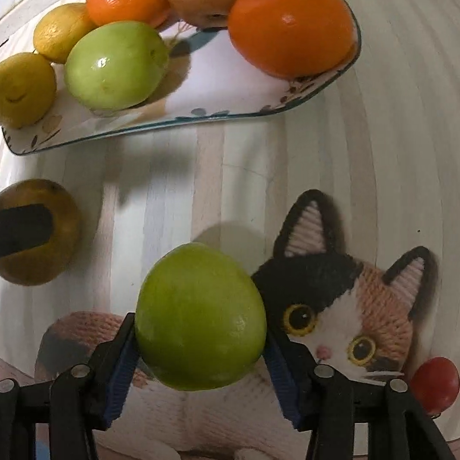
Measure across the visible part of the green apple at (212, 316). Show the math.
Physical size: about 4.7 cm
Edges: (135, 316), (265, 316)
Apparent size = 265 - 135 = 130 px
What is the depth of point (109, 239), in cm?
15.5
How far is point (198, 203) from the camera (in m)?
0.14
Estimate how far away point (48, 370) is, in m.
0.17
